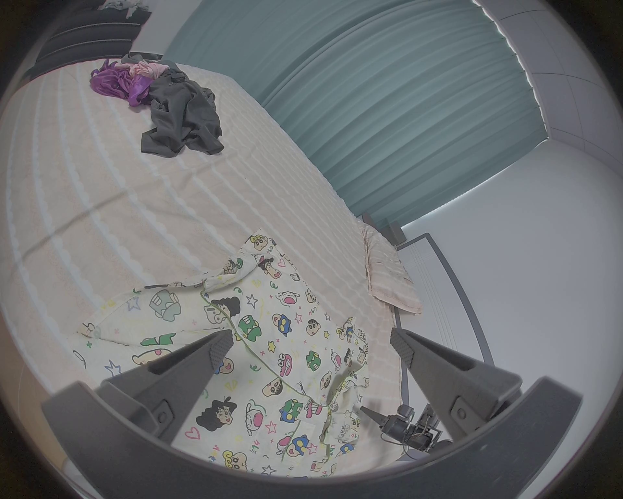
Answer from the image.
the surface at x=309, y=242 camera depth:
586 millimeters
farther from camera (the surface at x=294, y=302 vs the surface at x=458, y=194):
the surface at x=458, y=194
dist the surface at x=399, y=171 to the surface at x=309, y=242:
1273 millimeters
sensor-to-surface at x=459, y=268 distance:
871 millimeters
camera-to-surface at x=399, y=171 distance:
1317 millimeters
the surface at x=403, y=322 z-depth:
894 millimeters
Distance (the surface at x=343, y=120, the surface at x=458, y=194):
1292 millimeters
